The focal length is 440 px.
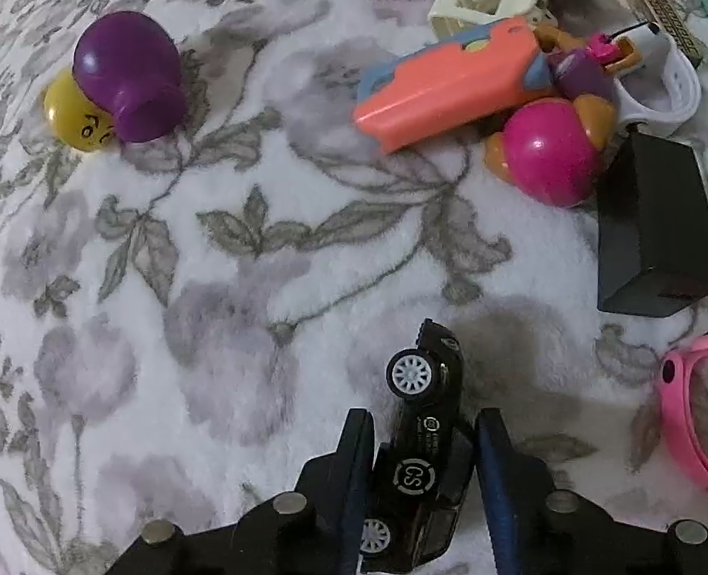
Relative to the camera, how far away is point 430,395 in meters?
0.108

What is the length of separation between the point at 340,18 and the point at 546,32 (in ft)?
0.349

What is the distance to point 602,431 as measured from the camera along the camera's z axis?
12.3 centimetres

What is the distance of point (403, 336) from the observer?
0.145 meters

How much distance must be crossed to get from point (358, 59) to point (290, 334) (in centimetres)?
12.8

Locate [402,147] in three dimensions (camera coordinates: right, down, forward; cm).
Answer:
(1.8, -5.5, 16.5)

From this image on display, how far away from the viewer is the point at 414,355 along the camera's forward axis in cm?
11.1

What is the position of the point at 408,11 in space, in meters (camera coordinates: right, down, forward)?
(0.023, -0.142, 0.190)

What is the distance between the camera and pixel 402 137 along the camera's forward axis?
5.92 inches

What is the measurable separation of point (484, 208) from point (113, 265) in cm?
15.9

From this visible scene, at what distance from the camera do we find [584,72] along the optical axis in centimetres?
12.7

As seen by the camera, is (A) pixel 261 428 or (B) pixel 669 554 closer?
(B) pixel 669 554

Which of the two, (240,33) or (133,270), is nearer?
(133,270)

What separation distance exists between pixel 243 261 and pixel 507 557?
0.437 feet

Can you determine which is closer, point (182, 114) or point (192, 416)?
point (192, 416)

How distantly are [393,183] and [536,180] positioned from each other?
2.14 inches

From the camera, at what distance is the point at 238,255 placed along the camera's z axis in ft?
0.537

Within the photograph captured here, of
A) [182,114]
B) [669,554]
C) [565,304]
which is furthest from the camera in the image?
[182,114]

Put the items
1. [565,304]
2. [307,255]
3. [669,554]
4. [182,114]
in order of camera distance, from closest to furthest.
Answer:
[669,554] < [565,304] < [307,255] < [182,114]

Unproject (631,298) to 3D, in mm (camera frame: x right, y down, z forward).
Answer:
(88, 3, 119)

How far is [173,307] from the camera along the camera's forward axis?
0.163m

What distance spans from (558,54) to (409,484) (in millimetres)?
154

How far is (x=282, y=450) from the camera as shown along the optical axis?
14.0 centimetres
